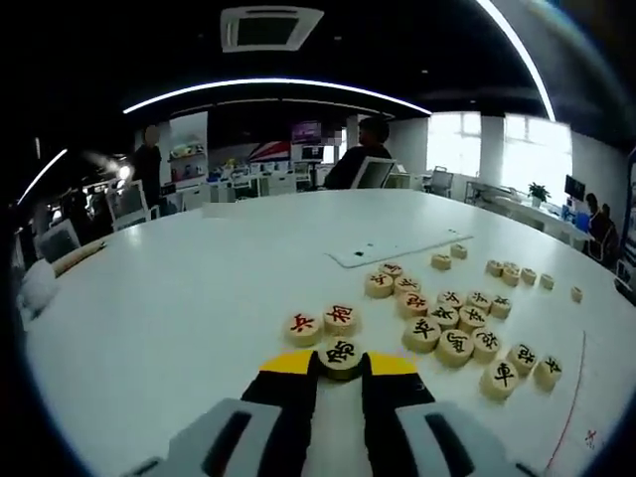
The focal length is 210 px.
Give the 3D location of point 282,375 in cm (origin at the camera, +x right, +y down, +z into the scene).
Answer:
(-2.1, 5.1, 7.9)

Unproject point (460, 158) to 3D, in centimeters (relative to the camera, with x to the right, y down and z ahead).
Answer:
(303.8, -232.9, 390.0)

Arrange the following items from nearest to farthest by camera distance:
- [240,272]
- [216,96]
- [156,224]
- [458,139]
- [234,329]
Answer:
1. [234,329]
2. [240,272]
3. [156,224]
4. [216,96]
5. [458,139]

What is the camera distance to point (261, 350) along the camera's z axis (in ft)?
0.42

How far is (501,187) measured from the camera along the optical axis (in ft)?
10.40

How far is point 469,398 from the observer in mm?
84

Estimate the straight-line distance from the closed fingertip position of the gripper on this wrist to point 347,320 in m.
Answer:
0.03

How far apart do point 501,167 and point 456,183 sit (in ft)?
3.97

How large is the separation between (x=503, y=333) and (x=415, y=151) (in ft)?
20.05

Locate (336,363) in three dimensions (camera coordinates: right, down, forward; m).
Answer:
(0.002, 0.060, 0.108)

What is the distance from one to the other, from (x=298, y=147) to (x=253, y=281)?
3141 millimetres

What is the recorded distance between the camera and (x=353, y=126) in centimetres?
538.3

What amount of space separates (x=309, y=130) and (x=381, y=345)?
3.13 metres

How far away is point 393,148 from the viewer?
18.637ft

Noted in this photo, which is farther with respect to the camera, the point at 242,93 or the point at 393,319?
the point at 242,93

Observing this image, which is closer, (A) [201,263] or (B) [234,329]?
(B) [234,329]

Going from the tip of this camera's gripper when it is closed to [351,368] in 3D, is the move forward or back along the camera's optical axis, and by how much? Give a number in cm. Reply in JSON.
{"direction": "back", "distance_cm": 1.9}

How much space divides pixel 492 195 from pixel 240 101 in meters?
5.90

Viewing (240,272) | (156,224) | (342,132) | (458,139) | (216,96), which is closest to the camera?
(240,272)

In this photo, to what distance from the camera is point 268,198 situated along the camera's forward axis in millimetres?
688

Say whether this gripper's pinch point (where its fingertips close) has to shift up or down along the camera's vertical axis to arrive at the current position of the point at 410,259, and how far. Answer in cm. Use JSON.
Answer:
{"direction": "up", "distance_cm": 4.6}

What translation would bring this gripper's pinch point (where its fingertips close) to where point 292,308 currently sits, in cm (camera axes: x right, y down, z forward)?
(-3.1, -0.7, 4.8)

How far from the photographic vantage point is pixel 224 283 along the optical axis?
204mm

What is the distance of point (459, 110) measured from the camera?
11.365ft

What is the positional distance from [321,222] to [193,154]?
144.37 inches

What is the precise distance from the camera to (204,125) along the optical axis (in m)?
2.63

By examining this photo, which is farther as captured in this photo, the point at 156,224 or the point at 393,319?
the point at 156,224
